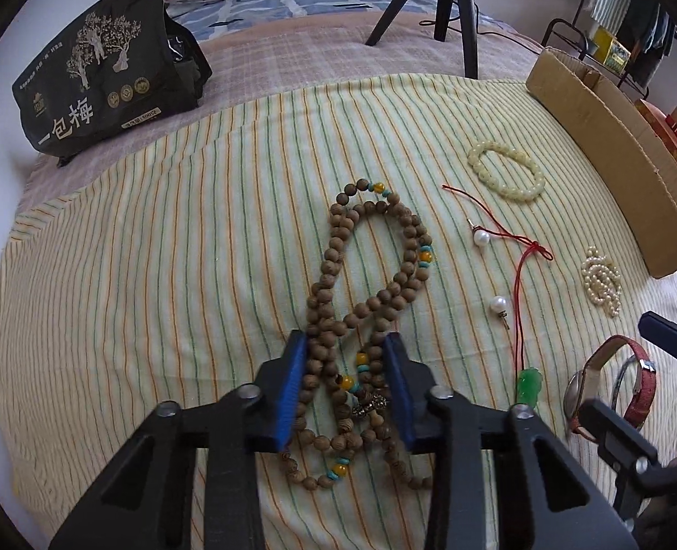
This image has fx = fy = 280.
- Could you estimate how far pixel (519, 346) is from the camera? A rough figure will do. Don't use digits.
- twelve centimetres
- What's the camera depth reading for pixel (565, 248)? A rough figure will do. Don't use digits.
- fourteen centimetres
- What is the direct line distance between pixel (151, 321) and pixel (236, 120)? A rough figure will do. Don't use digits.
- fifteen centimetres
